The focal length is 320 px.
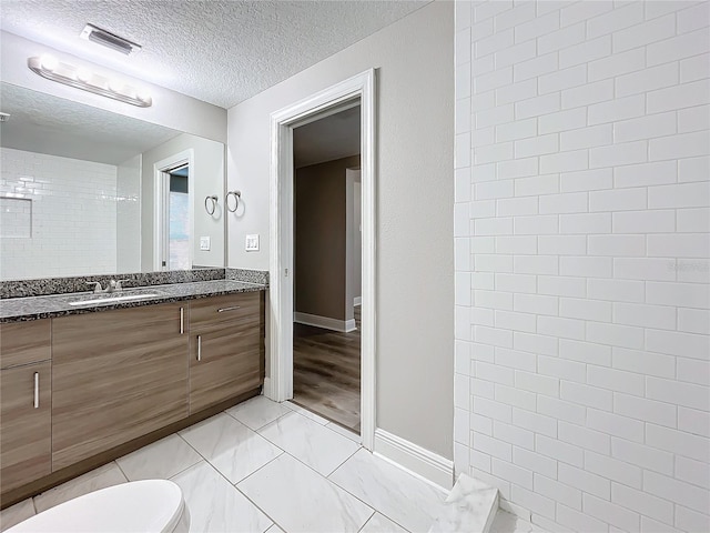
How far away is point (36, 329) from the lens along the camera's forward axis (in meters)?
1.42

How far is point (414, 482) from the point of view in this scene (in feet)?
5.21

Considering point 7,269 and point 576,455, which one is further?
point 7,269

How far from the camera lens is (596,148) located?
112cm

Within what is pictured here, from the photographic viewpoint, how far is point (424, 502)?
57.5 inches

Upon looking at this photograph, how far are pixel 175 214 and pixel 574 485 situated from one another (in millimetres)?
2921

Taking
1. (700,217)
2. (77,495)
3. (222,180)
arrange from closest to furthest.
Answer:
(700,217) < (77,495) < (222,180)

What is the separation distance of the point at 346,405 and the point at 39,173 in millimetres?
2454

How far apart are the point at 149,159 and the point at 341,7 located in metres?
1.73

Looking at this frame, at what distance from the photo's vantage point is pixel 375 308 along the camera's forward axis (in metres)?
1.79

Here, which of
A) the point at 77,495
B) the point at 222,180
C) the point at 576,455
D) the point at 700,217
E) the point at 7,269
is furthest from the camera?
the point at 222,180

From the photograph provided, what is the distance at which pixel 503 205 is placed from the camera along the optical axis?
133cm

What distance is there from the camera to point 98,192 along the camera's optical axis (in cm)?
213

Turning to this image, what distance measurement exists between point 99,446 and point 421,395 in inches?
65.6

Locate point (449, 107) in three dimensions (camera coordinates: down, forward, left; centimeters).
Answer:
(-74, 150, -44)

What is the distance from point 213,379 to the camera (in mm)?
2148

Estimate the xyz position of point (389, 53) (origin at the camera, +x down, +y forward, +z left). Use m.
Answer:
(-1.14, 1.71, -0.19)

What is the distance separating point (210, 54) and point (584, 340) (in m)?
2.44

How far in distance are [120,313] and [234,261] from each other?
1.08m

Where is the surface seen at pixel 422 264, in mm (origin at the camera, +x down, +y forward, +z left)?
(-8, 1616, -339)

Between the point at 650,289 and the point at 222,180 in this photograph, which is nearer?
the point at 650,289

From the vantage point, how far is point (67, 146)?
2.02 m

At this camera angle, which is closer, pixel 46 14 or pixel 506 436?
pixel 506 436
